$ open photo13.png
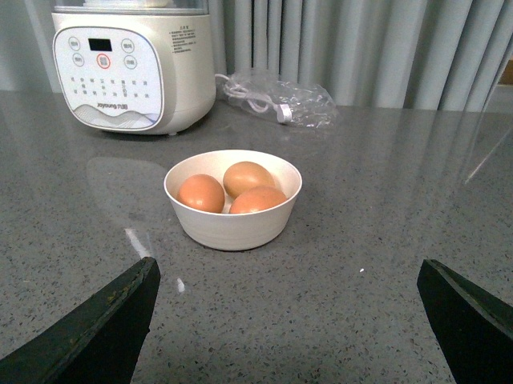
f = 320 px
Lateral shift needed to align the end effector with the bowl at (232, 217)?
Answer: Estimate: 2.7 cm to the left.
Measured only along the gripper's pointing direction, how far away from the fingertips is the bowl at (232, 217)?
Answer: 11.9 cm along the approach axis.
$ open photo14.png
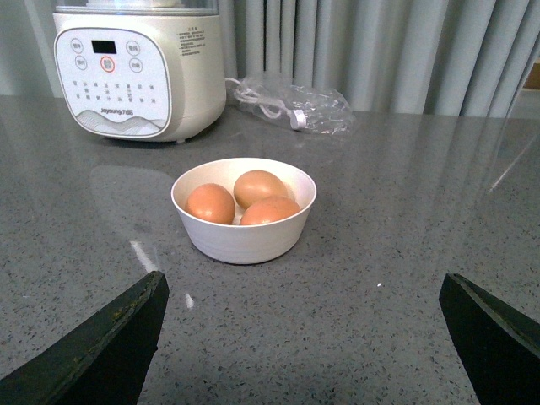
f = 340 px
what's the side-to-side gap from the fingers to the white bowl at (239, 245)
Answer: It comes to 3.1 cm to the left.
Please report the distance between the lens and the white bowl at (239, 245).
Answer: Around 24.6 cm.
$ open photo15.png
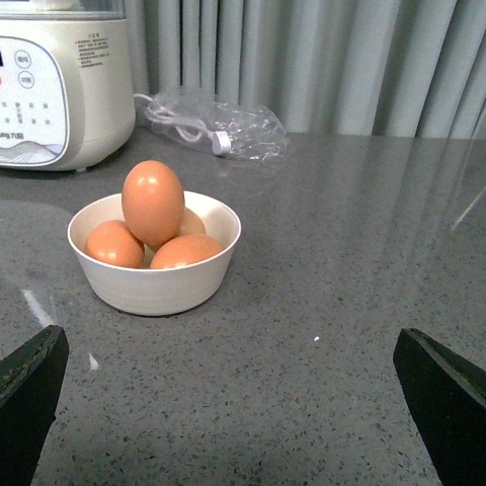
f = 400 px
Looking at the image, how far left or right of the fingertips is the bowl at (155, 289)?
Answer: Estimate: 3.0 cm to the left.
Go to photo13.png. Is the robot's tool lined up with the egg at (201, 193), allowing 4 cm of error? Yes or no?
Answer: No.
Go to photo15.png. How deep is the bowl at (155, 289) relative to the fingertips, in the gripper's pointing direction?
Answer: 12.6 cm or so.
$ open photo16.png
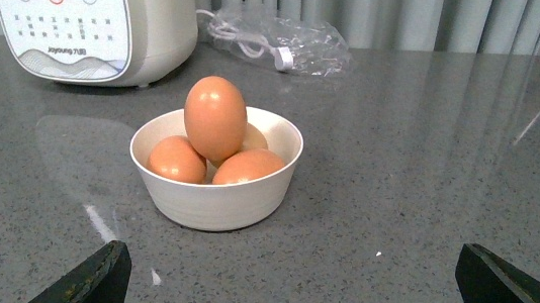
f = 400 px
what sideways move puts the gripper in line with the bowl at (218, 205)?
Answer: It's 3.0 cm to the left.
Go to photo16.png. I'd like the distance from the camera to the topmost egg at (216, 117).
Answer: 26.2 cm.
